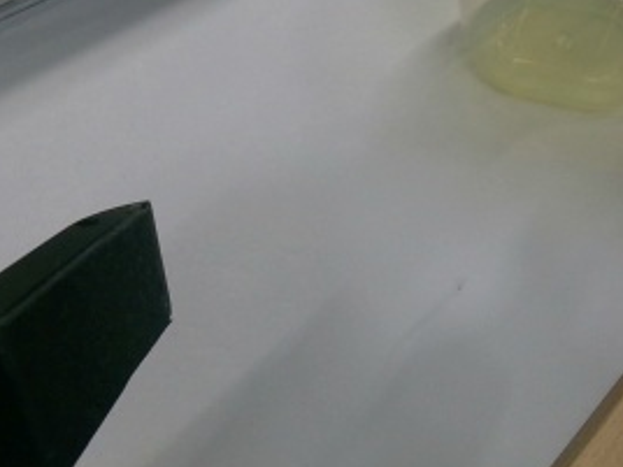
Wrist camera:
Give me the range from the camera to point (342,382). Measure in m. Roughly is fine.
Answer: Approx. 0.13 metres.
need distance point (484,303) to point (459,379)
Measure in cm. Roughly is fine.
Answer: Approx. 2 centimetres.
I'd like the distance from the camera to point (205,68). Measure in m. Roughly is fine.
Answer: Approx. 0.19 metres.
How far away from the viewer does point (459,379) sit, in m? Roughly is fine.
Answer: Approx. 0.12 metres.
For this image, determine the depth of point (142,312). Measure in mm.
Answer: Approx. 80 millimetres.
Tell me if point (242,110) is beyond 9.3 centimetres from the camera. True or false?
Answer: True.
